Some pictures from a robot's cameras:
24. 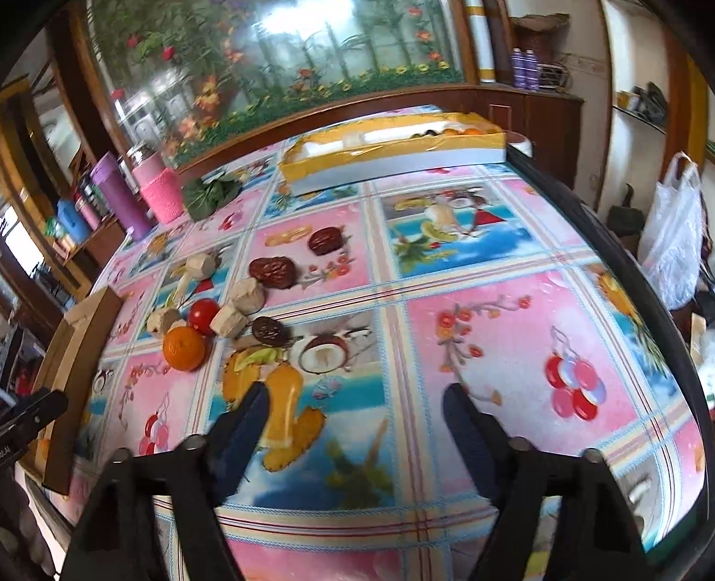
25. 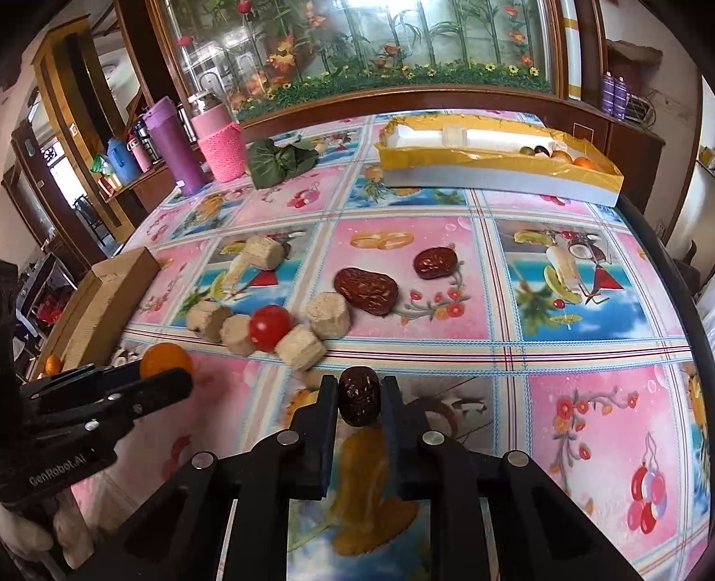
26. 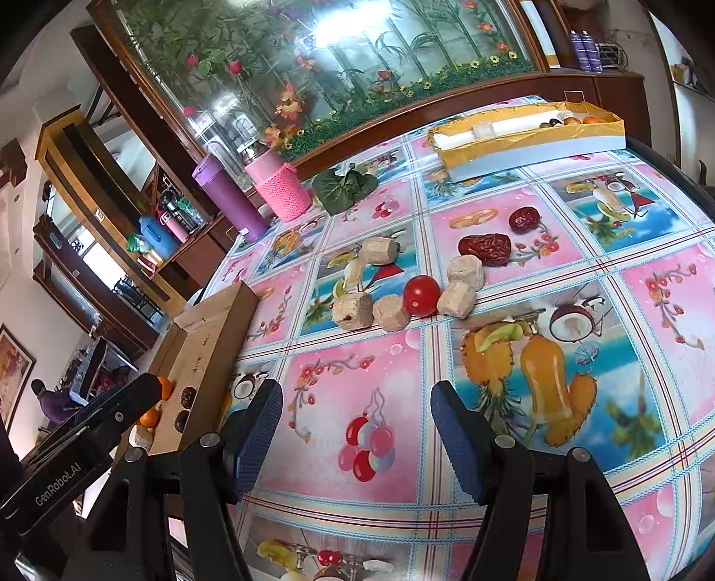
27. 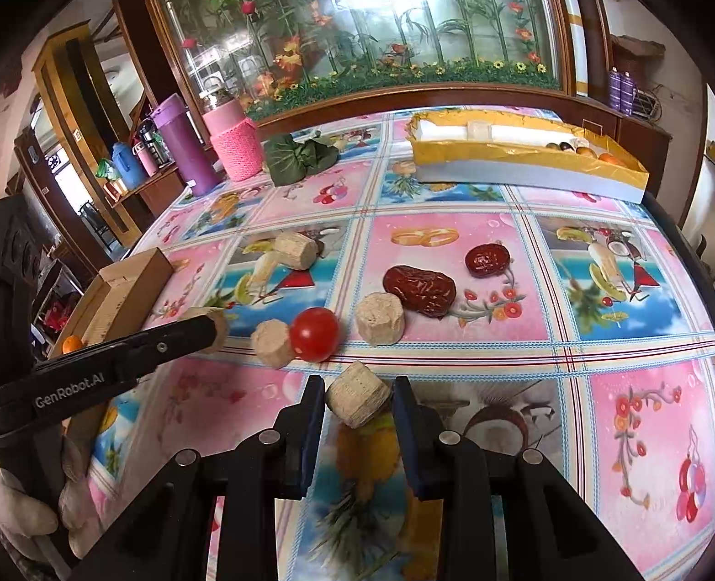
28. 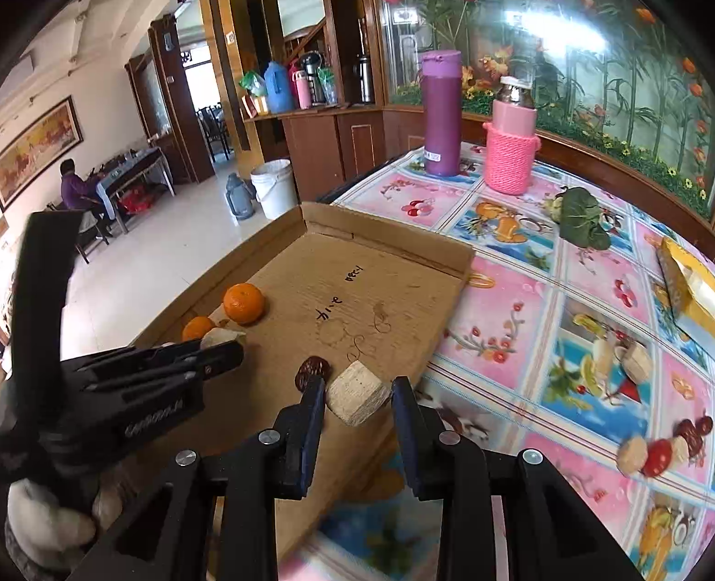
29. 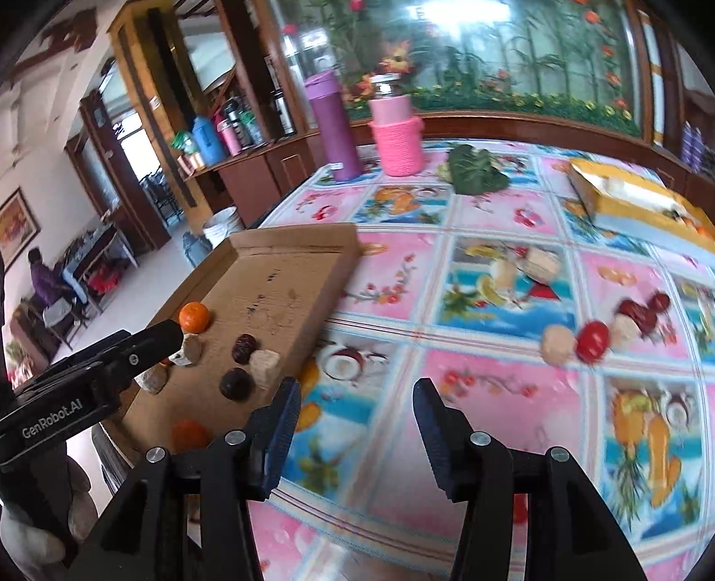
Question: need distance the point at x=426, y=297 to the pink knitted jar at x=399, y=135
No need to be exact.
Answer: Approx. 12 inches

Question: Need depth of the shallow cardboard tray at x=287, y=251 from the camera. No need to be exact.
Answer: Approx. 14 inches

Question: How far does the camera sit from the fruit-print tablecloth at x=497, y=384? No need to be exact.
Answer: Approx. 7 inches

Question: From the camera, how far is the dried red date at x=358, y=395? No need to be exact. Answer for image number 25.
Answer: Approx. 5 inches

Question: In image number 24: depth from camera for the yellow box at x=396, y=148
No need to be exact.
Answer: Approx. 12 inches

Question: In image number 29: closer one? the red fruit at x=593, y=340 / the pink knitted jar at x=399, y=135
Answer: The red fruit

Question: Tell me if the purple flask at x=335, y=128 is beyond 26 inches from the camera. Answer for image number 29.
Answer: No

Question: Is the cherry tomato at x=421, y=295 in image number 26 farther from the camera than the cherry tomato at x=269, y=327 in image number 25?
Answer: Yes

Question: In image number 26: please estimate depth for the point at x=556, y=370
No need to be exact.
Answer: Approx. 5 inches

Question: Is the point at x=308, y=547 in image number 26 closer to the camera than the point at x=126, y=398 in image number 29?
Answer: Yes

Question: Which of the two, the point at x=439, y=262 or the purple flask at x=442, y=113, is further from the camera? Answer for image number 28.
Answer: The purple flask at x=442, y=113

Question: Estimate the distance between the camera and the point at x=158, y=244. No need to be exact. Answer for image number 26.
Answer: Approx. 61 inches

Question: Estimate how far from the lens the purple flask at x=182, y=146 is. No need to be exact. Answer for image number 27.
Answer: Approx. 16 inches

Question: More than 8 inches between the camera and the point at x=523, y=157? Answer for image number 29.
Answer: Yes

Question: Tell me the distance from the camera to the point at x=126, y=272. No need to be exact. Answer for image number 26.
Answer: Approx. 72 inches

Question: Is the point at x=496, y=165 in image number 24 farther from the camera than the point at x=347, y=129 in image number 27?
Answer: No

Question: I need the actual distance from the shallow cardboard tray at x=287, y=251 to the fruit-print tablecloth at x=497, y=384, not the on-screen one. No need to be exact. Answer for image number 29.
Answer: Approx. 11 inches

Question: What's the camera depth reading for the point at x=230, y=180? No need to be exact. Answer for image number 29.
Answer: Approx. 60 inches

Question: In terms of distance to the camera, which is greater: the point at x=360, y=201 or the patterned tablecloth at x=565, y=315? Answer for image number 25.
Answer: The point at x=360, y=201

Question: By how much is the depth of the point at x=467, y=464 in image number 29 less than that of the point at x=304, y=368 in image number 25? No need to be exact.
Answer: 4 inches

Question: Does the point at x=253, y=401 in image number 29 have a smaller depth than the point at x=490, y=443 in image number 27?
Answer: No

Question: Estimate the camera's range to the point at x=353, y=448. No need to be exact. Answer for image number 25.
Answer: Approx. 5 inches

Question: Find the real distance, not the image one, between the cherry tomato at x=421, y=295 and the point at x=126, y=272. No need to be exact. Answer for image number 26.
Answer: Approx. 104 inches

